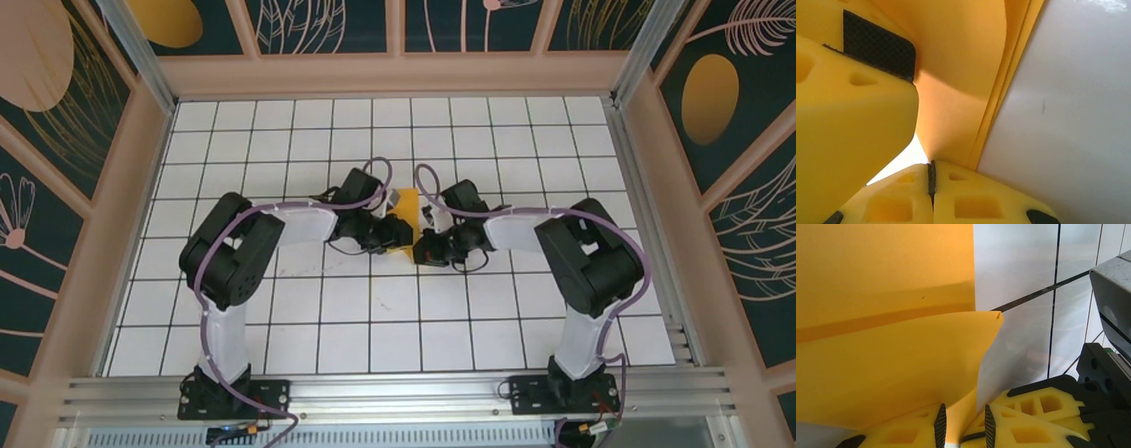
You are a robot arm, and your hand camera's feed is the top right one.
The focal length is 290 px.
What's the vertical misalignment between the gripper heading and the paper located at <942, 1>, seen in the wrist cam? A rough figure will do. 55 mm up
